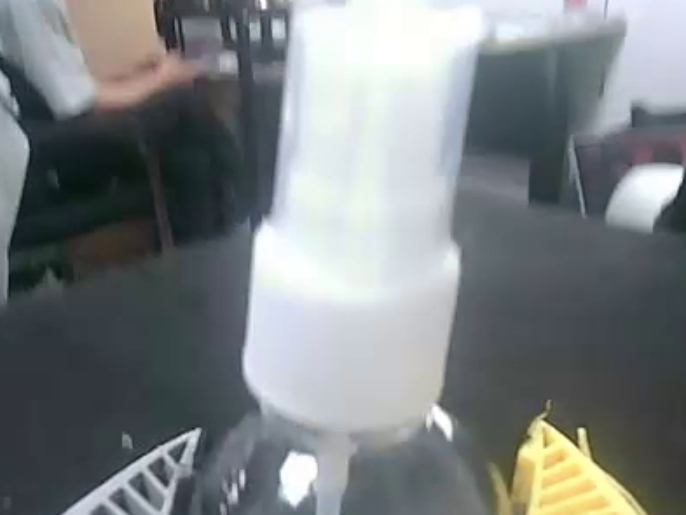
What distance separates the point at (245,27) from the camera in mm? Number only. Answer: 2099
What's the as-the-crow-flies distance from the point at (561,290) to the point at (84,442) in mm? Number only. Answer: 225
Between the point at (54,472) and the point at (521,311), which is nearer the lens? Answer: point at (54,472)
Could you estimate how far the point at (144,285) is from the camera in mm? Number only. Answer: 397
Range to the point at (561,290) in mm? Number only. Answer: 376
